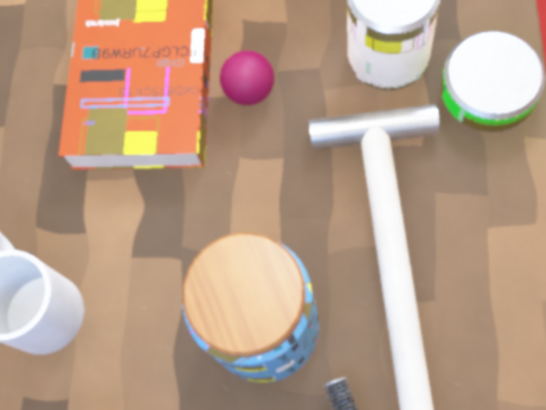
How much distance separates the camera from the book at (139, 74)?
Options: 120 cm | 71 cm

71 cm

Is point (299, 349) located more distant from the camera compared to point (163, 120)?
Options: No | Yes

No

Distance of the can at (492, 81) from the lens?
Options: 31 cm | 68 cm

68 cm

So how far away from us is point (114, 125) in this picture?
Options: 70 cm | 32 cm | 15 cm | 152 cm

70 cm

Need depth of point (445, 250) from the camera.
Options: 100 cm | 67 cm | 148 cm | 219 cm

67 cm

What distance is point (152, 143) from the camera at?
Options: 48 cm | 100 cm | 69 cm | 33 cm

69 cm

